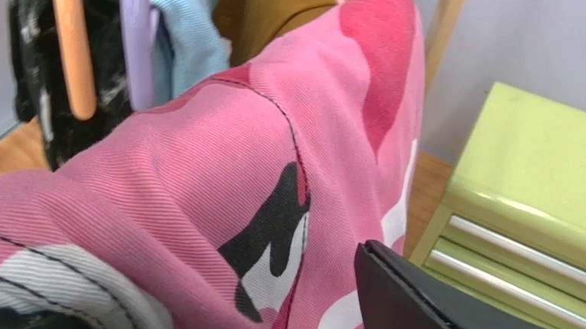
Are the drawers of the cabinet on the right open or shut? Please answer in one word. Shut
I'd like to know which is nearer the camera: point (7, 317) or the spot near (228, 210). Point (7, 317).
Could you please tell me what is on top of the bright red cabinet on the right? The cabinet is pale yellow-green, not red.
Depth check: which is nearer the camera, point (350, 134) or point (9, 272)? Point (9, 272).
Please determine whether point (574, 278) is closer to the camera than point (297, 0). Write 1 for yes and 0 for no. 0
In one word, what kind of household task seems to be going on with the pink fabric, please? Laundry
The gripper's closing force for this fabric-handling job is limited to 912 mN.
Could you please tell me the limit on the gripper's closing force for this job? The gripper's closing force is limited to 912 mN.
